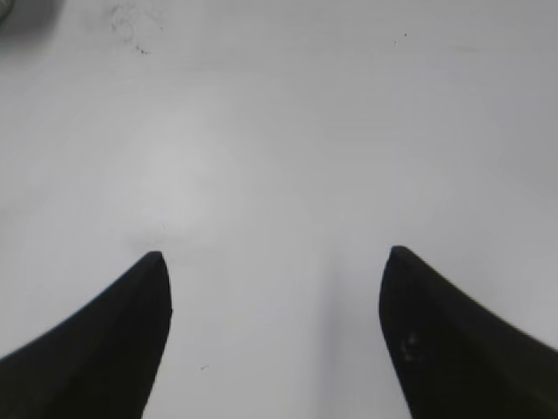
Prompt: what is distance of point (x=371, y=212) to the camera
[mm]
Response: Approximately 318 mm.

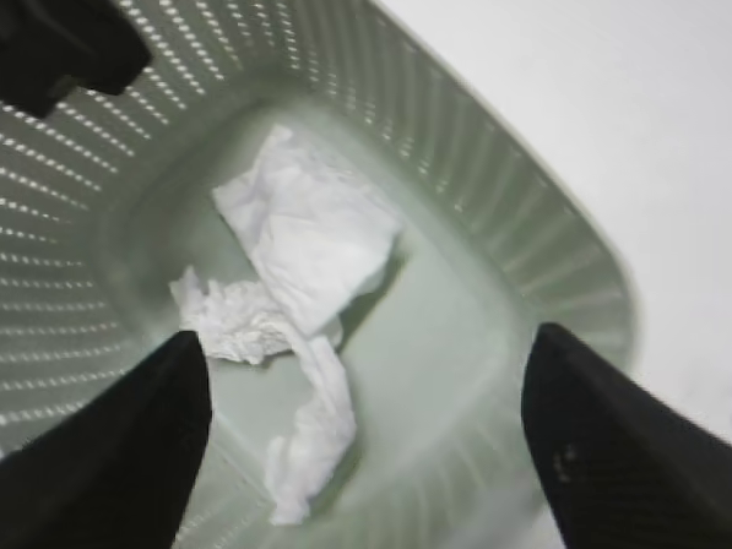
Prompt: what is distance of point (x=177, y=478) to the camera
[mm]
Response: Approximately 105 mm.

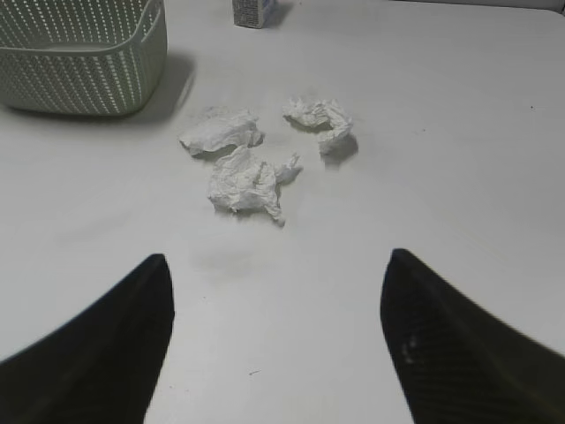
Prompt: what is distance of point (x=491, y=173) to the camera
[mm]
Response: Approximately 402 mm.

